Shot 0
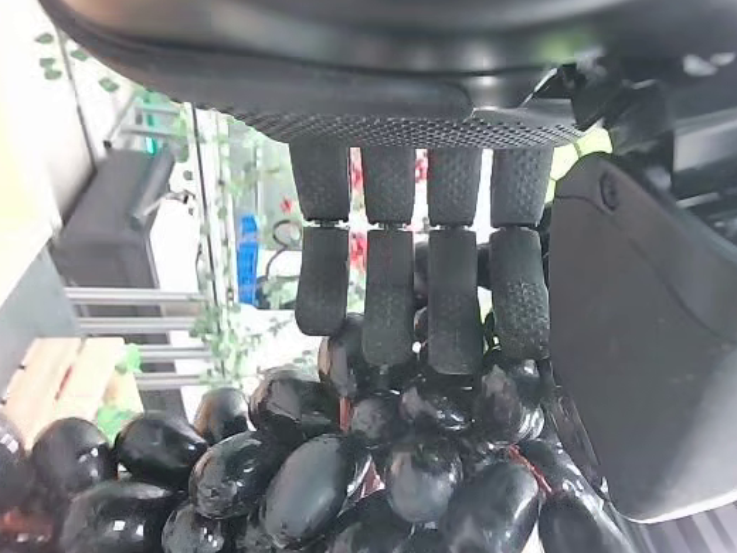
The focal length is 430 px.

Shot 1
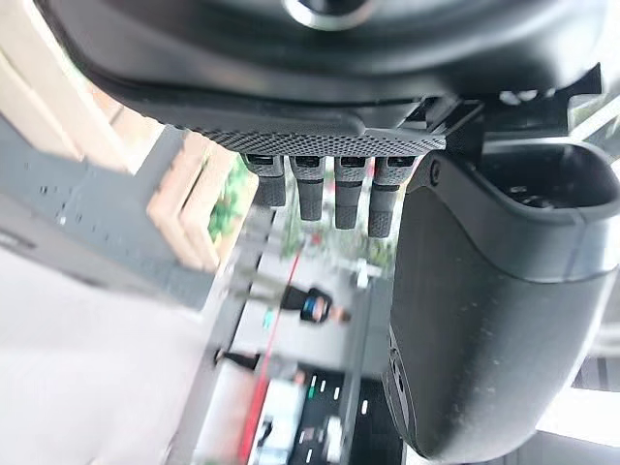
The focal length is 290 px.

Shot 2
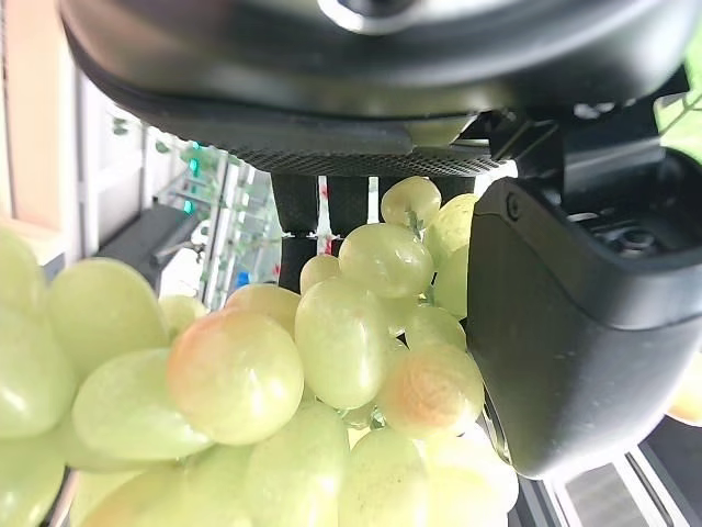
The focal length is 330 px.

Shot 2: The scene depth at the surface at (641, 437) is 7.0 centimeters.
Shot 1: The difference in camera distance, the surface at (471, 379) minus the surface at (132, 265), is -61.4 centimeters.
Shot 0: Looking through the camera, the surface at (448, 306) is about 12.2 centimeters away.
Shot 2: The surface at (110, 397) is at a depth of 6.8 centimeters.
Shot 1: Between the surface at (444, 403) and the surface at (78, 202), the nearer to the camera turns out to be the surface at (444, 403).
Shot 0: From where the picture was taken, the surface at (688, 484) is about 6.2 centimeters away.
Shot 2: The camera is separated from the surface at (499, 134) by 6.0 centimeters.
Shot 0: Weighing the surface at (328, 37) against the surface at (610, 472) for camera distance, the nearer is the surface at (328, 37).
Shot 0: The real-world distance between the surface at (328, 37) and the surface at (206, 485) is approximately 10.3 centimeters.
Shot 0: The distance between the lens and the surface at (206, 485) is 10.8 centimeters.
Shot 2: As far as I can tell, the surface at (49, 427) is 7.3 centimeters from the camera.
